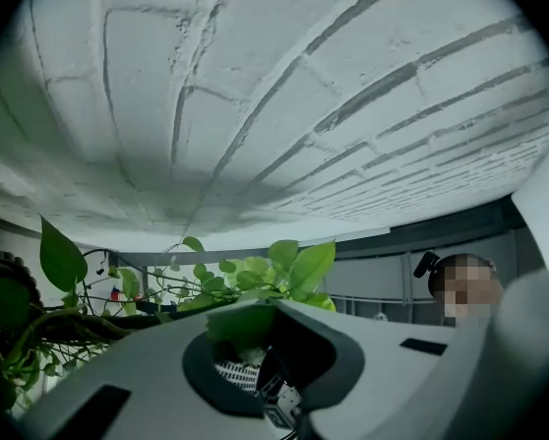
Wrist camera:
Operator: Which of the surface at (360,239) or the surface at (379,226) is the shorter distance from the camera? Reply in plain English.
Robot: Checking the surface at (360,239) against the surface at (379,226), the one with less depth is the surface at (379,226).
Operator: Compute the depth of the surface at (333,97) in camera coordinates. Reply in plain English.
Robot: The surface at (333,97) lies at roughly 11.0 cm from the camera.
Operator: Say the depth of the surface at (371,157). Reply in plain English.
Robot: The surface at (371,157) is at a depth of 20.8 cm.
